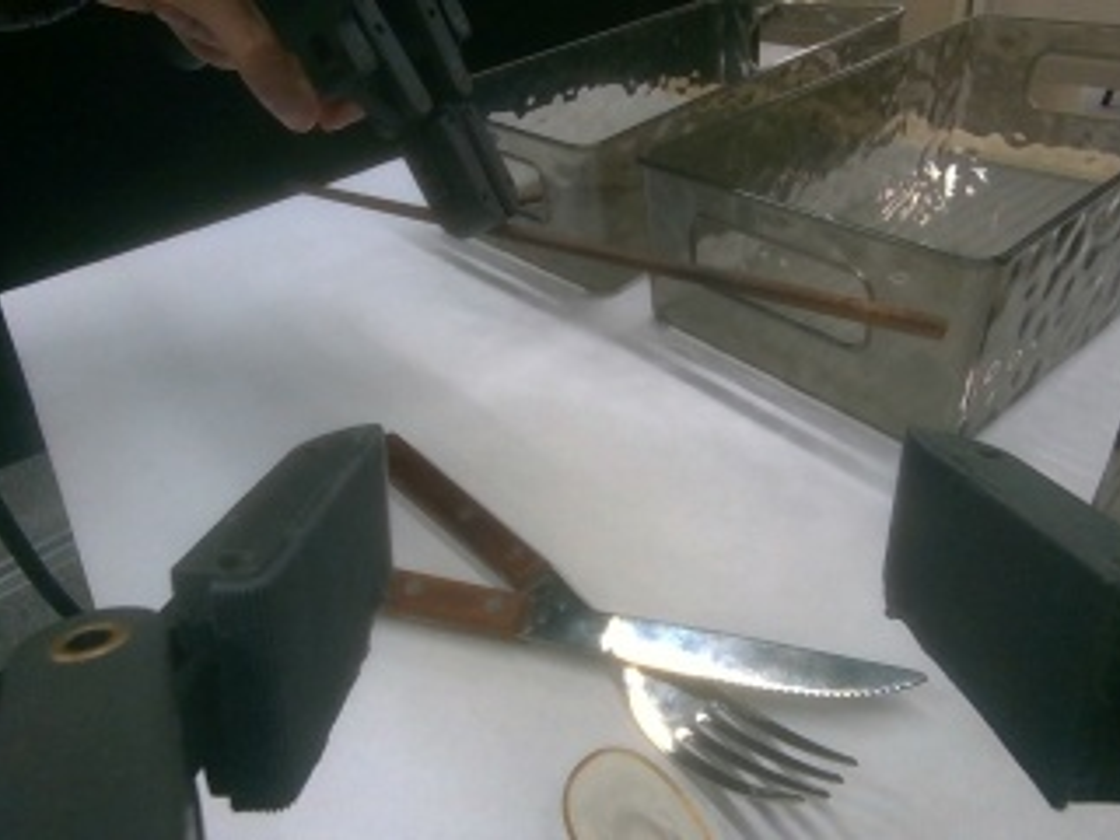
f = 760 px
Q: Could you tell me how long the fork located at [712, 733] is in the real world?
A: I make the fork located at [712, 733] about 5.4 centimeters.
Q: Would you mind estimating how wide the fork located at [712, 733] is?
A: Somewhere near 2.0 centimeters.
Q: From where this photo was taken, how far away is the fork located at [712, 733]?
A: Approximately 19.6 centimeters.
